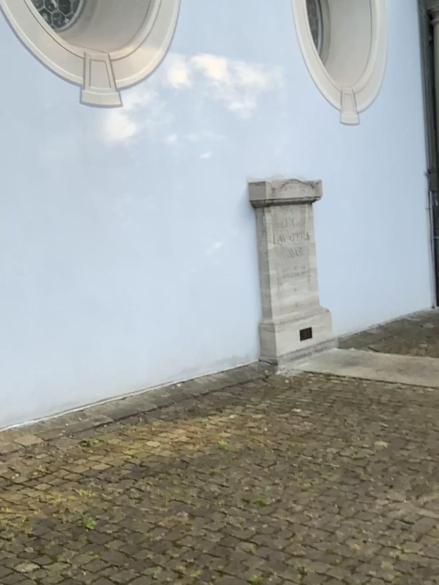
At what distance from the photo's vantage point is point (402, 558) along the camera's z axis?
308 centimetres

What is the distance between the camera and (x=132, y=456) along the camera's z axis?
14.4 ft

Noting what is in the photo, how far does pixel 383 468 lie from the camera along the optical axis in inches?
160

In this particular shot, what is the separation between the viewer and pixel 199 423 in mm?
5026

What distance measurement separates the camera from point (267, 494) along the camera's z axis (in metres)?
3.77

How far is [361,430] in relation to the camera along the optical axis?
4733 mm

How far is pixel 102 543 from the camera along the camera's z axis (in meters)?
3.28
